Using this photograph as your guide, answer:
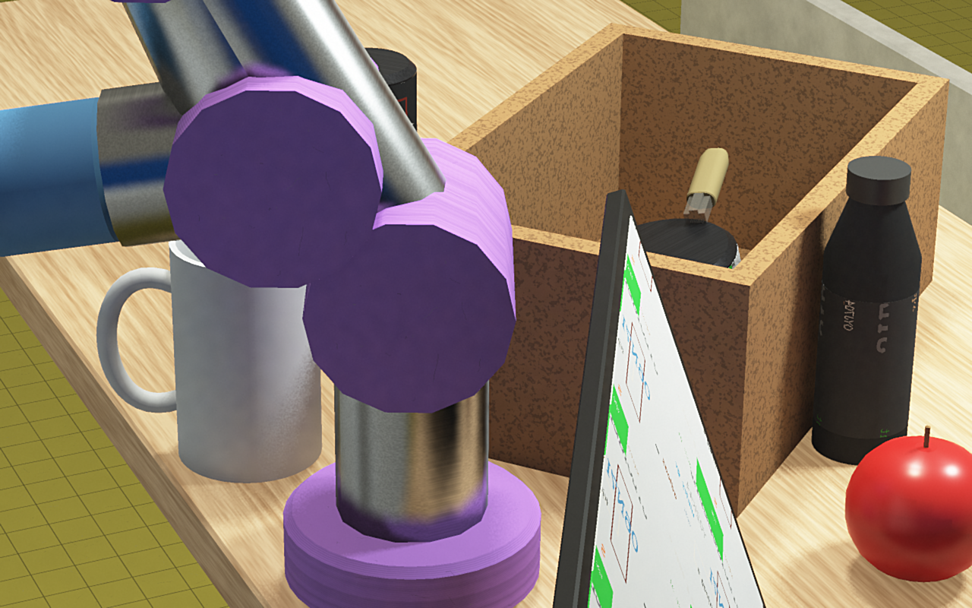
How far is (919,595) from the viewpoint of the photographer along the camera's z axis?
1.21 meters

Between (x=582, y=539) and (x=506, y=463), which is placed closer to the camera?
(x=582, y=539)

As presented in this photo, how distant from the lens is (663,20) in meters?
4.13

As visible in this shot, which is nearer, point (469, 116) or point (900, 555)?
point (900, 555)

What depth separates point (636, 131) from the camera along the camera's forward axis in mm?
1545

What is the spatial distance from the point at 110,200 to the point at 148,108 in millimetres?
41

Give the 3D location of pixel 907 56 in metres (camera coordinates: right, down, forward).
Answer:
(0.456, -0.267, 2.920)

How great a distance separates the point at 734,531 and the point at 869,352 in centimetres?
18.8

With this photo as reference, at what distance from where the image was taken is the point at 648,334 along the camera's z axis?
105.3 centimetres

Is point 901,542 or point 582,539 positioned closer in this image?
point 582,539

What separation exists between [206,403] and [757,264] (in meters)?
0.27

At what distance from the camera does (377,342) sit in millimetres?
1119

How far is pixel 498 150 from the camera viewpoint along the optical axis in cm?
139.9

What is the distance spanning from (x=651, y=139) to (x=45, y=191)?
517 mm

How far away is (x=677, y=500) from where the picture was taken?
101.9 centimetres

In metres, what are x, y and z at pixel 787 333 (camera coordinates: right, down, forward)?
(0.143, 0.014, 1.283)

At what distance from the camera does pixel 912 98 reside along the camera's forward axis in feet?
4.71

